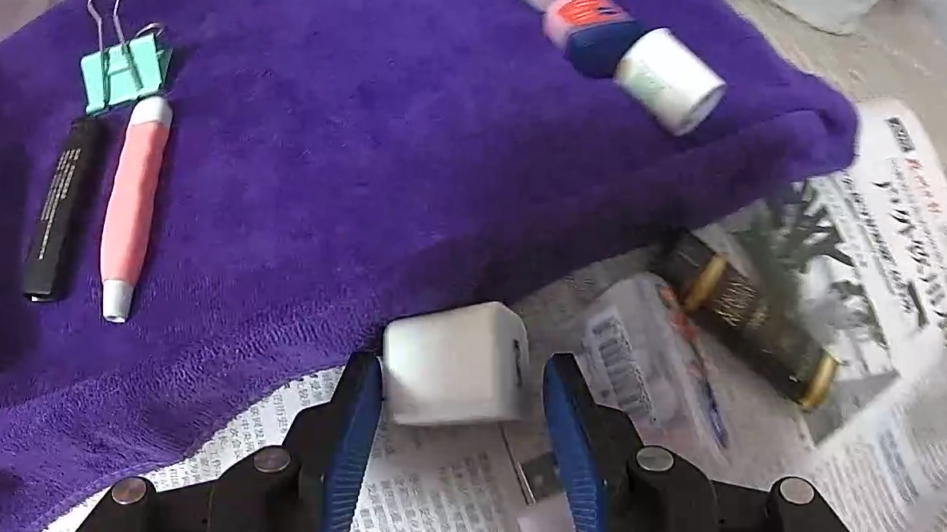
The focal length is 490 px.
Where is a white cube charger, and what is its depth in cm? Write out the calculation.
Pixel: (455, 375)
Edges: (452, 310), (459, 425)
Size in the image = sqrt((459 - 452)**2 + (425 - 310)**2) = 115 px
True size ~ 2.7 cm
Distance = focal length * true size / size in the image = 490 * 2.7 / 115 = 11.5 cm
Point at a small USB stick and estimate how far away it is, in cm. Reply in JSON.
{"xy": [547, 510], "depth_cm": 10.5}
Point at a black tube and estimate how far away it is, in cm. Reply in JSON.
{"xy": [63, 207], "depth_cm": 13.9}
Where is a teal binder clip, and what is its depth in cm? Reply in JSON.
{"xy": [123, 71], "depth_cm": 16.5}
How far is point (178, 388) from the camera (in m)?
0.100
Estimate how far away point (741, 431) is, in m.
0.128
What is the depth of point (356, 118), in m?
0.169
